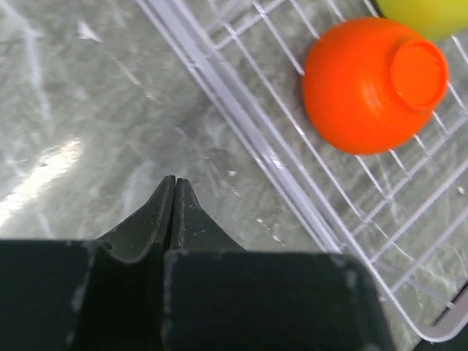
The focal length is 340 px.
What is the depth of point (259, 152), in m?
0.288
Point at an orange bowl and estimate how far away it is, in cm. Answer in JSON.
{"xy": [376, 79], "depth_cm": 23.1}
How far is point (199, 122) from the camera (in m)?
0.278
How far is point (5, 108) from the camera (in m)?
0.246
